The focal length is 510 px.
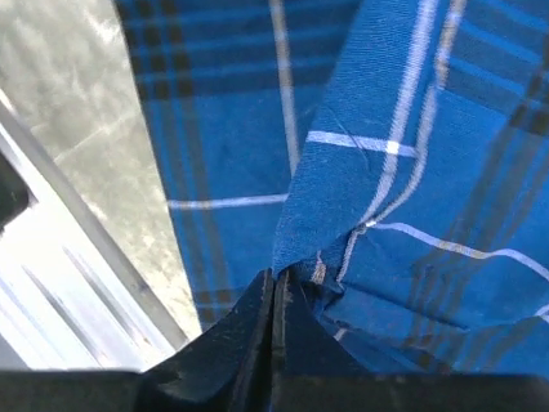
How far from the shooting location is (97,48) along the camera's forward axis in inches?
8.87

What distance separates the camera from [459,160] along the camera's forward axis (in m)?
0.177

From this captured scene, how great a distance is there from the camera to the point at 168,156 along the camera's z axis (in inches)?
8.22

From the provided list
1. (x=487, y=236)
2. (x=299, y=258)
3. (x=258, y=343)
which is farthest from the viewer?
(x=487, y=236)

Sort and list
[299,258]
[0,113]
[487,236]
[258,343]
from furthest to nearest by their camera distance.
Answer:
[0,113]
[487,236]
[299,258]
[258,343]

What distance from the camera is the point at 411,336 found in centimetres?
20.6

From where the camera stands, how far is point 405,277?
198 mm

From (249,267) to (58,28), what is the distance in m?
0.134

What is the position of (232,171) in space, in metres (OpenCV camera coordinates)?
(-0.017, -0.014, 0.206)

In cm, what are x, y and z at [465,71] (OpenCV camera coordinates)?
(6.4, -4.5, 16.8)

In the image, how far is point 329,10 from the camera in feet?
0.595

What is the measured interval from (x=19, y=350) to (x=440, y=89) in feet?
0.883

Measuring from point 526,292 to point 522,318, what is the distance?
0.49 inches

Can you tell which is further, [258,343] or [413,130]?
[413,130]

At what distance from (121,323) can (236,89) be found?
14.8 centimetres

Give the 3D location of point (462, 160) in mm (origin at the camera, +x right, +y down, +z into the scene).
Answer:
(66, -16, 177)

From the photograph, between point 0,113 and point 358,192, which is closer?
point 358,192

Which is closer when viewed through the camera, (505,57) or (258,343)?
(258,343)

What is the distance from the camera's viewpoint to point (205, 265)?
223 millimetres

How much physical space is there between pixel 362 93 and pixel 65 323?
0.692 feet

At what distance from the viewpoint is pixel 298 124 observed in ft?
0.642

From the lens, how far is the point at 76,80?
0.763ft

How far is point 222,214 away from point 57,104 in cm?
9.7
